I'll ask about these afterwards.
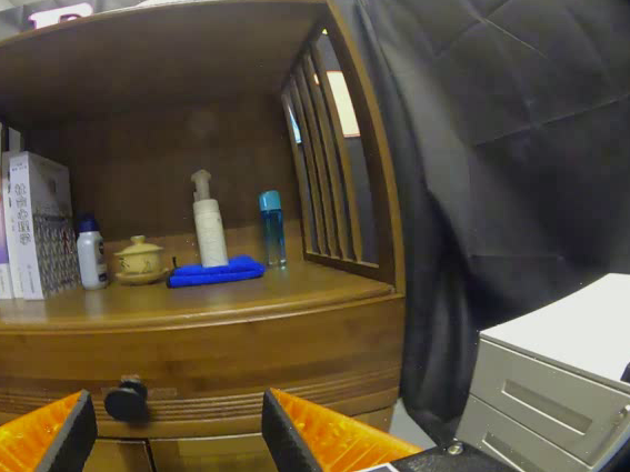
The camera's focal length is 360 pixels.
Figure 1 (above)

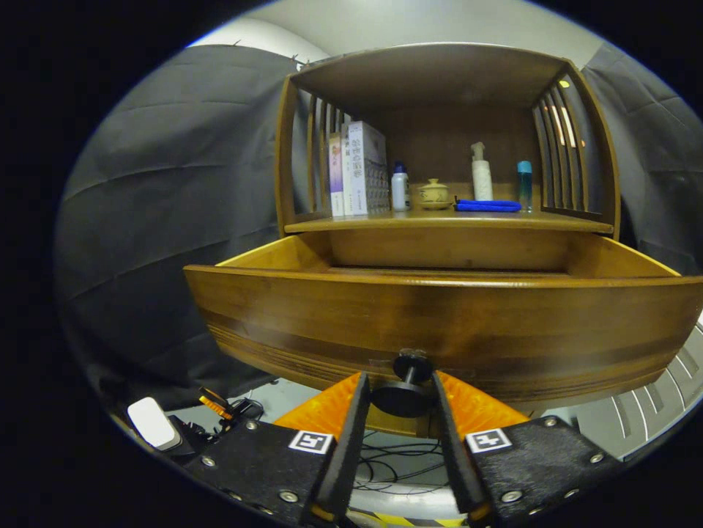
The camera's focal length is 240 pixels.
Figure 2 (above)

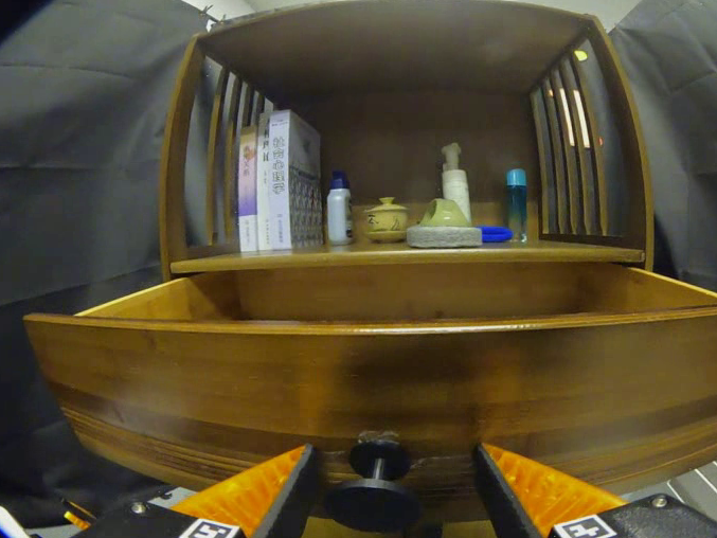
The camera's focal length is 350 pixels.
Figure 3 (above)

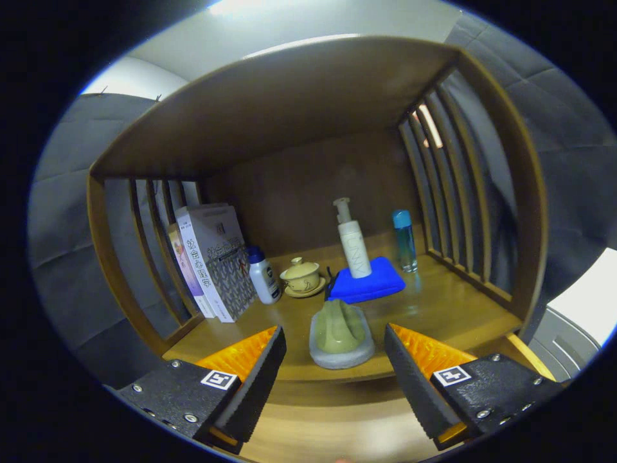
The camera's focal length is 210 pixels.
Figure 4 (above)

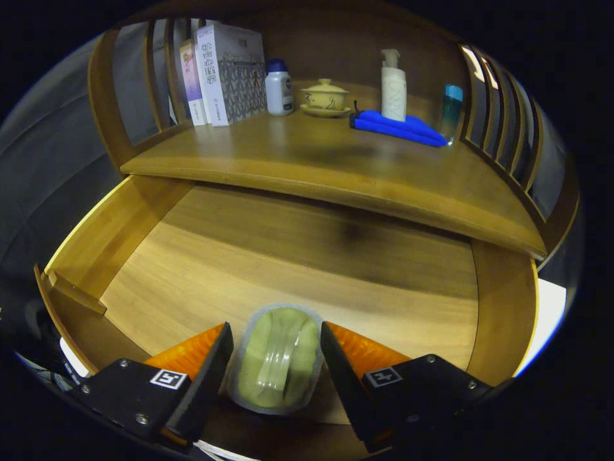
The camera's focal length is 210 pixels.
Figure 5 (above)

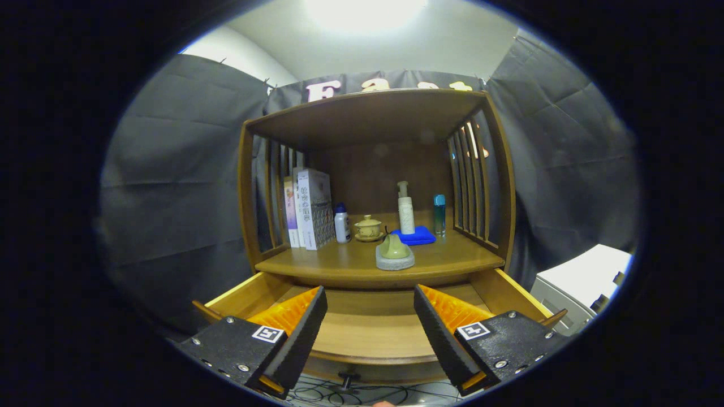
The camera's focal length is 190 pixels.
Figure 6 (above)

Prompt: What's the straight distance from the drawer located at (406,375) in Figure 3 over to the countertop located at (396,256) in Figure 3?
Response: About 19.8 centimetres.

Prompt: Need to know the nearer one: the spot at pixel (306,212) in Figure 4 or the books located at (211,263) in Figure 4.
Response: The books located at (211,263) in Figure 4.

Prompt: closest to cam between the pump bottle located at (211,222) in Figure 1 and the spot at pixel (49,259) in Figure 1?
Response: The spot at pixel (49,259) in Figure 1.

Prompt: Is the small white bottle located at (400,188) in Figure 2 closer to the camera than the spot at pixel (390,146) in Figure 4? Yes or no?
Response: No.

